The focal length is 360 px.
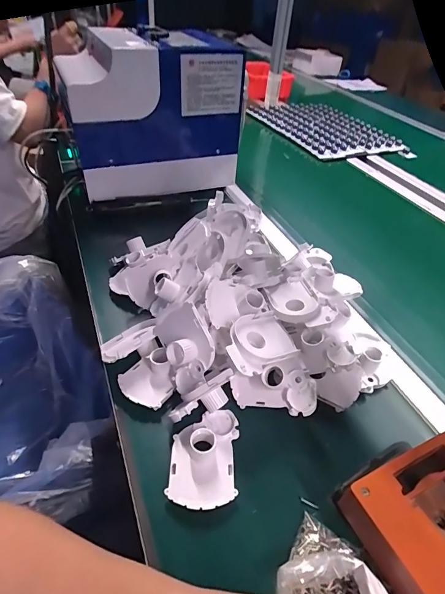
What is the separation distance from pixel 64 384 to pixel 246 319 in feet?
1.604

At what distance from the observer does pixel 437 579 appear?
270mm

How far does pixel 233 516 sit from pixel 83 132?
653mm

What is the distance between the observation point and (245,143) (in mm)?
1356

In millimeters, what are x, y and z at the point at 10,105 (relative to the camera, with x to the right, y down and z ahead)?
(-451, -406, 765)

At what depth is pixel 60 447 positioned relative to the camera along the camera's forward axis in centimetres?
53.8

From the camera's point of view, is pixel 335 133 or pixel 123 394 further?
pixel 335 133

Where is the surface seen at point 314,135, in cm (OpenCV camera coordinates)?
(27.7, -48.4, 108.3)

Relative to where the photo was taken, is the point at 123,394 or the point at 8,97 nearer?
the point at 123,394

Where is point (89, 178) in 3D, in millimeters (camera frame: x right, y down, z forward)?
(-252, -225, 683)

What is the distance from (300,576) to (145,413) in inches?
8.69

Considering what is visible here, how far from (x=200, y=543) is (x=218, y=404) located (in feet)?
0.428

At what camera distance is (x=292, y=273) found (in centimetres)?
54.9

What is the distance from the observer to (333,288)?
514 millimetres

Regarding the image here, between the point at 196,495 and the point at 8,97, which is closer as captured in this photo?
the point at 196,495

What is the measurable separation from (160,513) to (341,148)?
1012mm

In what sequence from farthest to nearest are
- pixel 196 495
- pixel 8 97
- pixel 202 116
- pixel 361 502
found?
pixel 8 97 > pixel 202 116 > pixel 196 495 > pixel 361 502

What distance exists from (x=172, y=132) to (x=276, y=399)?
1.681ft

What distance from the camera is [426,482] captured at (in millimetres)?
328

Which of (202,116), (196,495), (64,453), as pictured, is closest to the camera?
(196,495)

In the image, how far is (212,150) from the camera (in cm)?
72.0

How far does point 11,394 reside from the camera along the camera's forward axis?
82.6 centimetres

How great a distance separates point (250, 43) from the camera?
1.958 metres
